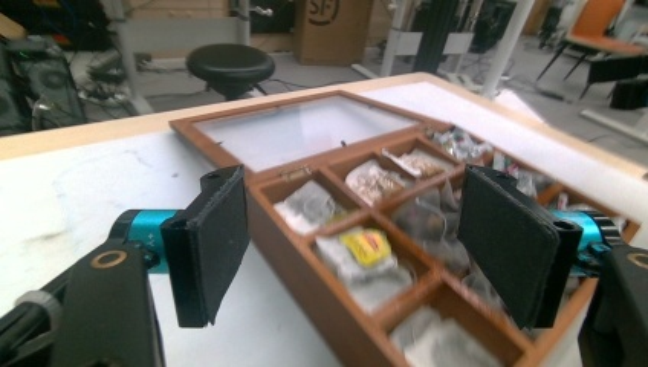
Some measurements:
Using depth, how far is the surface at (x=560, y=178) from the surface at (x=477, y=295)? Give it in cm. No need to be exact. 32 centimeters
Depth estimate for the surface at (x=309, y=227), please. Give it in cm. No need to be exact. 23 centimeters
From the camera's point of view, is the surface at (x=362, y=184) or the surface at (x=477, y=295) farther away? the surface at (x=362, y=184)
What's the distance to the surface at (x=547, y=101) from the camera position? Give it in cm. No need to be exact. 259 centimeters
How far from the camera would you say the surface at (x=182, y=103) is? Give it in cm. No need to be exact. 177 centimeters
